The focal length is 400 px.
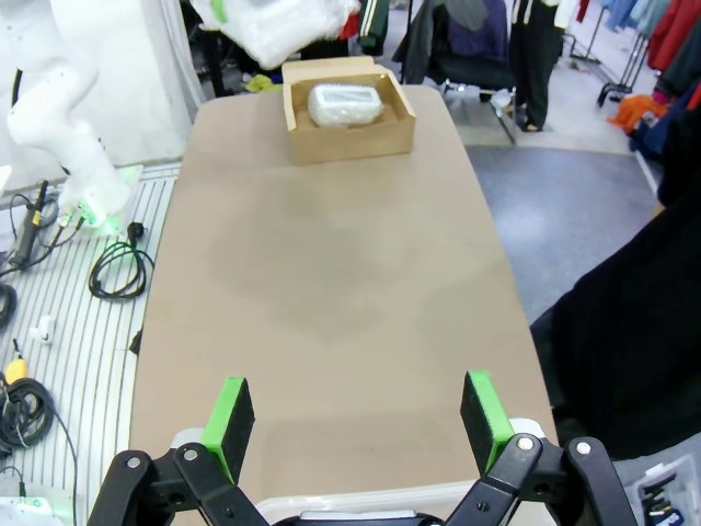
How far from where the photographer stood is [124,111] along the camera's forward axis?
1.70 metres

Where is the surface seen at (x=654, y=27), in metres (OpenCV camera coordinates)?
(2.294, -1.841, 1.955)

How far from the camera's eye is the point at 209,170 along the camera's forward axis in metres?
0.76

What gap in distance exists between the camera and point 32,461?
537 millimetres

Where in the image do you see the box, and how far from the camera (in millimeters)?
[347, 111], 781 millimeters

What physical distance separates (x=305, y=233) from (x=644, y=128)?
304.8 cm

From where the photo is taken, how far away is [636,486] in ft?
3.64

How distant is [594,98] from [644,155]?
2.380 feet

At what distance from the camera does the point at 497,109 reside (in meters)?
2.38

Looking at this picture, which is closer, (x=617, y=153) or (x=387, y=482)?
(x=387, y=482)

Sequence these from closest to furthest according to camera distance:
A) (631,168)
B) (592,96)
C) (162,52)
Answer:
1. (162,52)
2. (631,168)
3. (592,96)

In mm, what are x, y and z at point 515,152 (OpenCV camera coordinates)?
(992, -716, 2210)

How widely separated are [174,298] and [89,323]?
0.30 meters

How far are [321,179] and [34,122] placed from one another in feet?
1.94

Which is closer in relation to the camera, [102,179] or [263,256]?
[263,256]

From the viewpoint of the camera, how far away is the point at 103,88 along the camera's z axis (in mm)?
1556

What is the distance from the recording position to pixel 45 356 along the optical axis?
2.180 ft

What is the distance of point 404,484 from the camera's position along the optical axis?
450 mm
